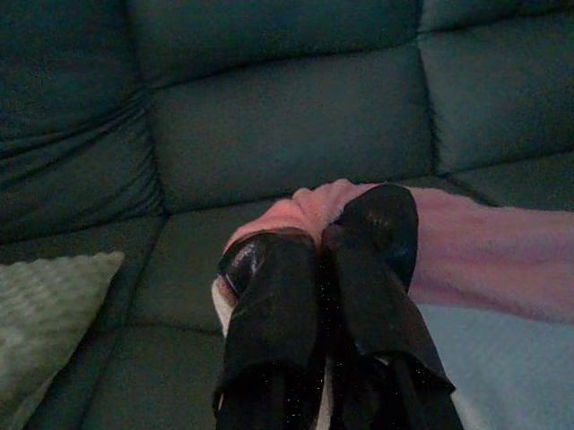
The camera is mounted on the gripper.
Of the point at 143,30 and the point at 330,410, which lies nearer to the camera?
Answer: The point at 330,410, I think.
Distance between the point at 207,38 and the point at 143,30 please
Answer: Looks like 110 millimeters.
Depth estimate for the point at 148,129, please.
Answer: Maybe 681 millimeters.
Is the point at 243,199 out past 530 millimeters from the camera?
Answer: Yes.
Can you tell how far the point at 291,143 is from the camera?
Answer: About 660 millimeters.
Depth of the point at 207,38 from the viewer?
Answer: Estimated at 629 millimeters.
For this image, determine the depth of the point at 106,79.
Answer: That's 630 millimeters.
